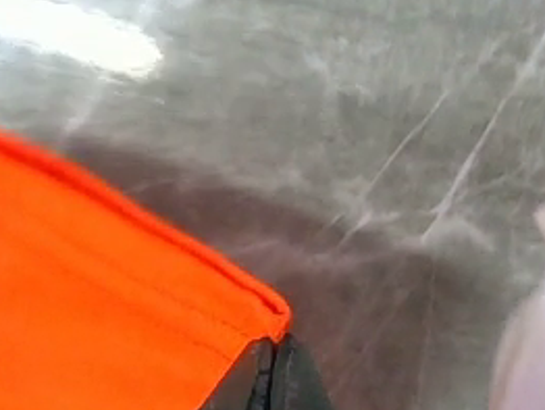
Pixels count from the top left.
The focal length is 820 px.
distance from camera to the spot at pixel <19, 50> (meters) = 0.276
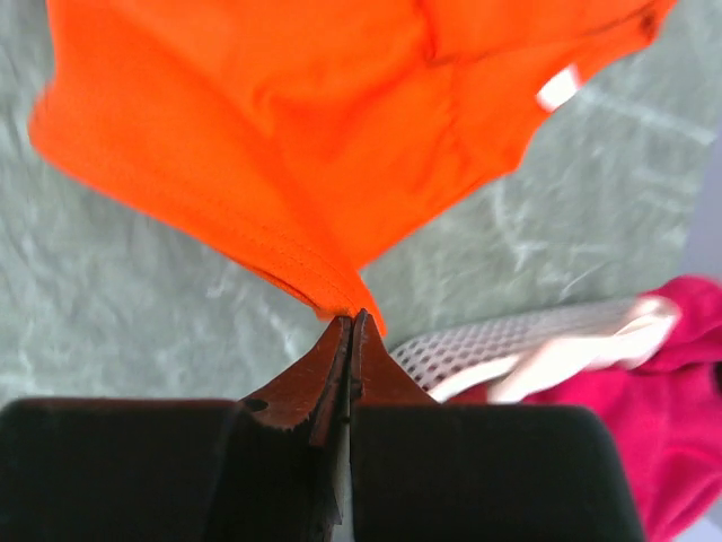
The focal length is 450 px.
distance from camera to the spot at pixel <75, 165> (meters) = 0.215
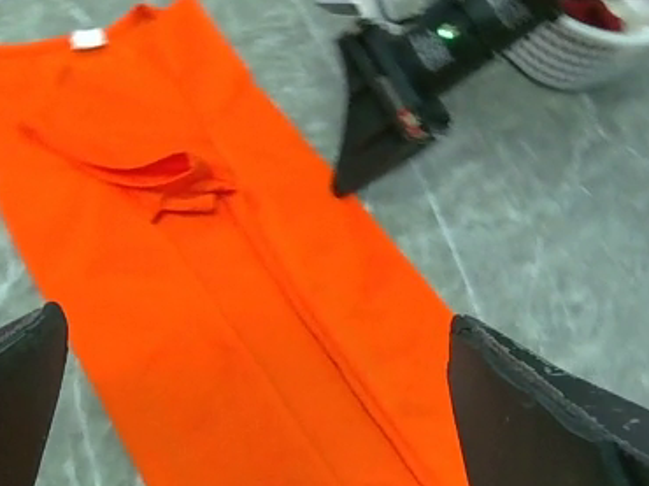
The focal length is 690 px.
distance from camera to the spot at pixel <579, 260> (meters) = 0.576
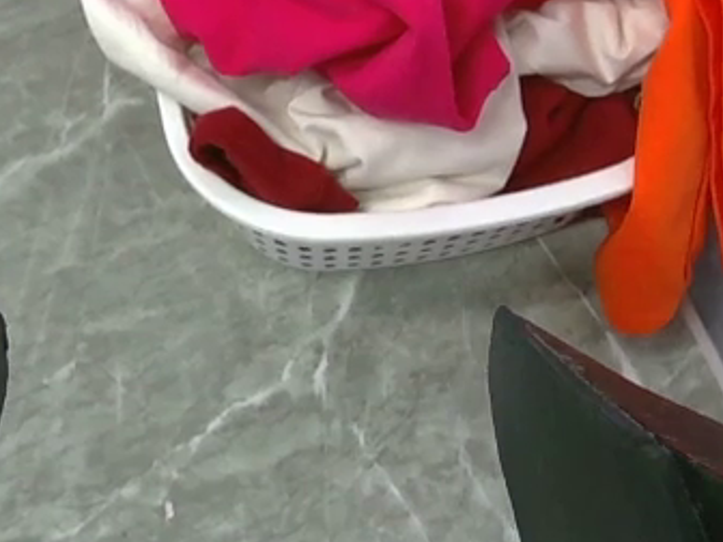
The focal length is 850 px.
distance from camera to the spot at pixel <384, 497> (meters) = 0.379
